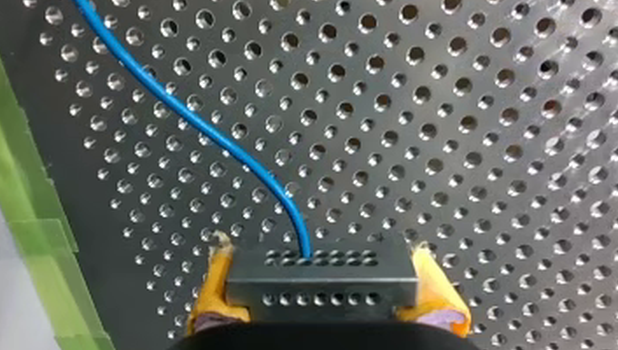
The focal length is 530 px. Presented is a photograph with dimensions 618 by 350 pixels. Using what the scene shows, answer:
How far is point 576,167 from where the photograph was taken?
27.4 centimetres

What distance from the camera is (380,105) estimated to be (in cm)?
28.0

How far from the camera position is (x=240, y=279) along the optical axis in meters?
0.112

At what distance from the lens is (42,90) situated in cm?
30.1

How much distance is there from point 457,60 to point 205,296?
0.633 feet

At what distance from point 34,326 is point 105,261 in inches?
3.59

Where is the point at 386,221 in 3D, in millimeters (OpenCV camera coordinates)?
(45, 27, 304)

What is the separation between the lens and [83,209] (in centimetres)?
32.8

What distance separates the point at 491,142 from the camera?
277 millimetres

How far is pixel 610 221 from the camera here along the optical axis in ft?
0.925

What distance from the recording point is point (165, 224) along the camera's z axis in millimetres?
323

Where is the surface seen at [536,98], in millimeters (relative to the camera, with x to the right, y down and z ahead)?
(113, -38, 263)

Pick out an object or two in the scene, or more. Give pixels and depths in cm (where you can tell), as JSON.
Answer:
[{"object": "grey connector block", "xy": [321, 286], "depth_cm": 11.1}, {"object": "blue cable", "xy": [193, 119]}]

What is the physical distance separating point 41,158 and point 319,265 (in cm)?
26.0

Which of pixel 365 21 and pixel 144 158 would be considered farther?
pixel 144 158

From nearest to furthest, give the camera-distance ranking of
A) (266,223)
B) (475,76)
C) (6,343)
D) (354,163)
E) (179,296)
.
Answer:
(475,76) → (354,163) → (266,223) → (179,296) → (6,343)

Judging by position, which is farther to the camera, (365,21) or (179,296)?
(179,296)

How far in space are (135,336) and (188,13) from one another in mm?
223
